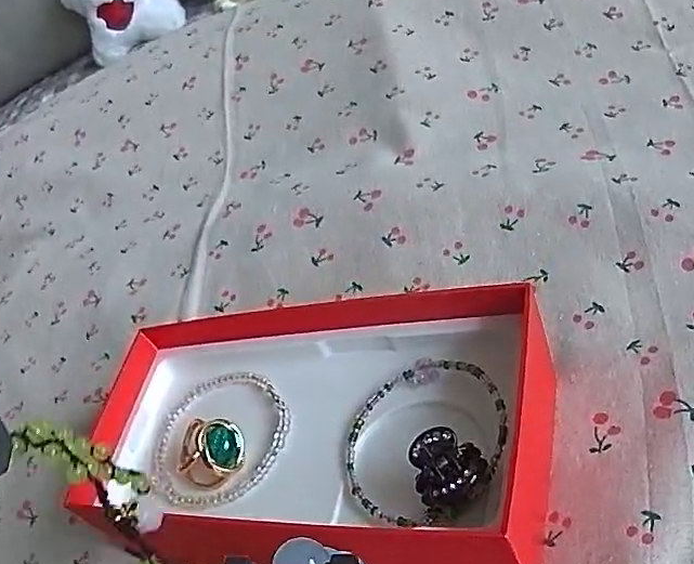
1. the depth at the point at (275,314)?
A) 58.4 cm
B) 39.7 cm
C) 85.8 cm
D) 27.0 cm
D
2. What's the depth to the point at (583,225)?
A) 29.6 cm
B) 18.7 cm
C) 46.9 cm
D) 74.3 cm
A
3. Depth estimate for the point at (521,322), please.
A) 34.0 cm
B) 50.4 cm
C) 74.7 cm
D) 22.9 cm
D
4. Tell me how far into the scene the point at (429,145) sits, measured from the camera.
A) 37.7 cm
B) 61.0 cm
A
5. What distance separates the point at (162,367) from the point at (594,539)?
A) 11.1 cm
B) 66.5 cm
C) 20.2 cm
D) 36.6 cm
C
